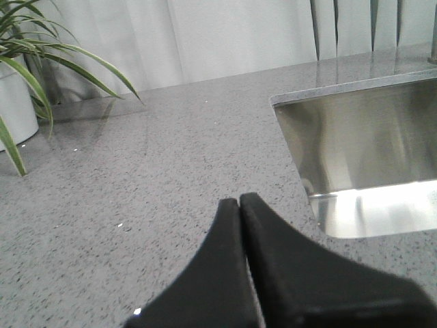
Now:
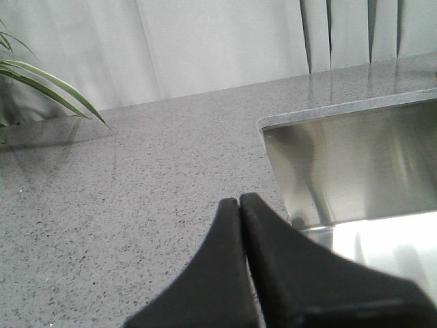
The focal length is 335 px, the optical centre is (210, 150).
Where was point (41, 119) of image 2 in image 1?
[79, 100]
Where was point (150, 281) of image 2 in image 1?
[188, 200]
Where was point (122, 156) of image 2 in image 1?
[155, 125]
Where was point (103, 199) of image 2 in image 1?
[144, 153]
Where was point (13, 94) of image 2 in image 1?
[57, 77]
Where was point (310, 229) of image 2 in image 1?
[315, 195]
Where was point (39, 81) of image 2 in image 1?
[80, 66]
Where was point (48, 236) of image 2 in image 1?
[104, 176]
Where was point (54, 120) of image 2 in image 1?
[91, 100]
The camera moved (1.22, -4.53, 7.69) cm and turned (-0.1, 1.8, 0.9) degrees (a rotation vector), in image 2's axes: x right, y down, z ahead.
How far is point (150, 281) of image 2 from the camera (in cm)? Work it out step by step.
Match in image 1: (188, 200)
Lens distortion: small
Without the rotation = (188, 200) rotated by (0.1, -1.8, -0.9) degrees = (178, 200)
Disparity in y = 200 - 281 = -81 px
Pixels from centre = 200 - 150 = 50 px
Depth = (focal length * move down - pixels from centre * move ahead) / disparity = (335 * (-4.53) - 50 * 7.69) / (-81) = (-1517.55 - 384.5) / (-81) = -1902.05 / (-81) = 23.5 cm
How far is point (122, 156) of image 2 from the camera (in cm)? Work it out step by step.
Match in image 1: (155, 125)
Lens distortion: small
Without the rotation = (155, 125) rotated by (0.1, -1.8, -0.9) degrees = (144, 125)
Disparity in y = 125 - 156 = -31 px
Pixels from centre = 125 - 150 = -25 px
Depth = (focal length * move down - pixels from centre * move ahead) / disparity = (335 * (-4.53) - (-25) * 7.69) / (-31) = (-1517.55 - (-192.25)) / (-31) = -1325.3 / (-31) = 42.8 cm
